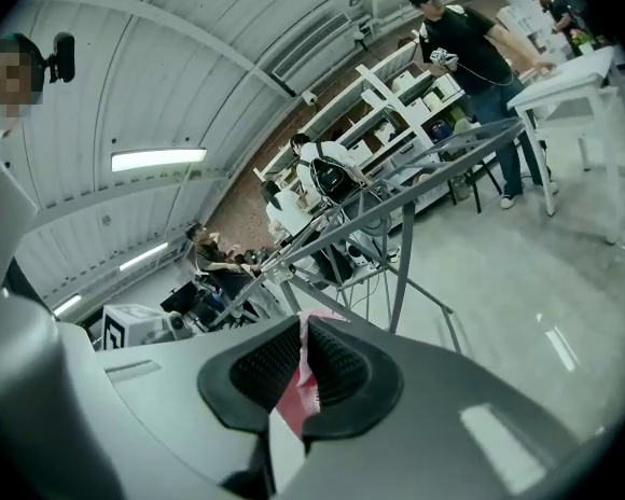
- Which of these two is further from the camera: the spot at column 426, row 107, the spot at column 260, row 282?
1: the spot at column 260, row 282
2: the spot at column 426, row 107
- 2: the spot at column 426, row 107
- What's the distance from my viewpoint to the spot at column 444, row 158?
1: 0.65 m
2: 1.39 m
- 2: 1.39 m
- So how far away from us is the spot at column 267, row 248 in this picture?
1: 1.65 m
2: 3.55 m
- 2: 3.55 m
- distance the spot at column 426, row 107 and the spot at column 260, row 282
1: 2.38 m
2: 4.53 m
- 1: 2.38 m
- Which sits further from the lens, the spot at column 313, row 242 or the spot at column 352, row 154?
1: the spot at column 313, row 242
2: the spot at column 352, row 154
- 2: the spot at column 352, row 154
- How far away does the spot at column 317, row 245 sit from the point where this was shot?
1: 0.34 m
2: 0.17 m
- 1: 0.34 m
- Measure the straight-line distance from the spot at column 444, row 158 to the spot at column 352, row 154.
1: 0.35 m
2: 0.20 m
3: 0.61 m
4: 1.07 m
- 4: 1.07 m
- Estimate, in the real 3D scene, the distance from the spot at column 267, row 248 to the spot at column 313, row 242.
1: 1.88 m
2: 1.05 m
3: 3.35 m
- 3: 3.35 m
